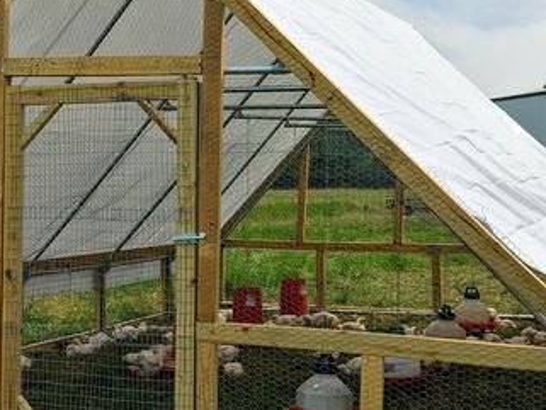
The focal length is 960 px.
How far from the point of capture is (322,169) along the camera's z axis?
8736 mm

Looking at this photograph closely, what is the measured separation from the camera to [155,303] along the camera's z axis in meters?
8.34

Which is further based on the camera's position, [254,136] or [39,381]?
[254,136]

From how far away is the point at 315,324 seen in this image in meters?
7.09

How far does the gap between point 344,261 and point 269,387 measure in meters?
5.73

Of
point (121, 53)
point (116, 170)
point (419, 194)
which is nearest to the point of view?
point (419, 194)

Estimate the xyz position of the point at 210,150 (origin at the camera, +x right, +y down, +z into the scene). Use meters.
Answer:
(-0.26, -0.22, 3.92)

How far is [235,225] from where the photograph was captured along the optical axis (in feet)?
27.5

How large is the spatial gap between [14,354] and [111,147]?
1.75 meters

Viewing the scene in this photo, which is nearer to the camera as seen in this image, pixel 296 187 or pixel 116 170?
pixel 116 170

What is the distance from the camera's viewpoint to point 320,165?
8829 mm

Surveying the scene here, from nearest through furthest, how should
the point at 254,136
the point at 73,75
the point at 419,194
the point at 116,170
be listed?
the point at 419,194, the point at 73,75, the point at 116,170, the point at 254,136

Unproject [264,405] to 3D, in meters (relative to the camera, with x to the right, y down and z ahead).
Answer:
(-0.05, 1.13, 5.38)

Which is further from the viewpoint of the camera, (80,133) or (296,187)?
(296,187)

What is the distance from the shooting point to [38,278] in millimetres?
6275

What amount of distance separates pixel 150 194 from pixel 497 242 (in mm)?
3681

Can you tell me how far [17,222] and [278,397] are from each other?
6.94 feet

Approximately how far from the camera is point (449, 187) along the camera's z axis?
11.6 feet

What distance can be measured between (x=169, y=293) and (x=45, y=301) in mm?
948

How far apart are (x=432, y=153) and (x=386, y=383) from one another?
2.34 metres

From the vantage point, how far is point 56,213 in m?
5.69

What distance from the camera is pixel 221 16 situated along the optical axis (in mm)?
3863

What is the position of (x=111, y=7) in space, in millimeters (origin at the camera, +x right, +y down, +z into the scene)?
(-785, -957, 4612)
